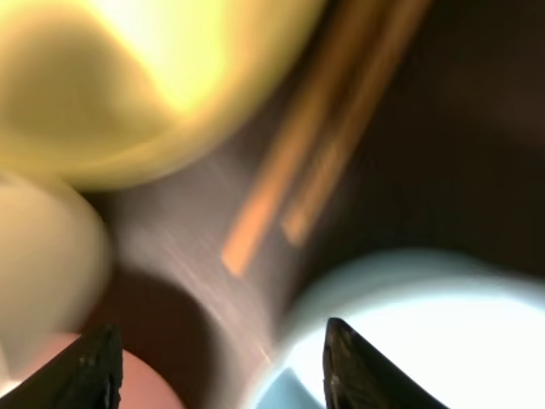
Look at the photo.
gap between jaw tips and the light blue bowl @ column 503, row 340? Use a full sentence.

The light blue bowl @ column 503, row 340 sits 11.7 centimeters from the gripper's fingertips.

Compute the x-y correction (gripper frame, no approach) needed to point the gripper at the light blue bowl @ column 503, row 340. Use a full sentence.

The sideways and vertical offset from the gripper's axis to the light blue bowl @ column 503, row 340 is 10.4 centimeters to the right and 3.5 centimeters down.

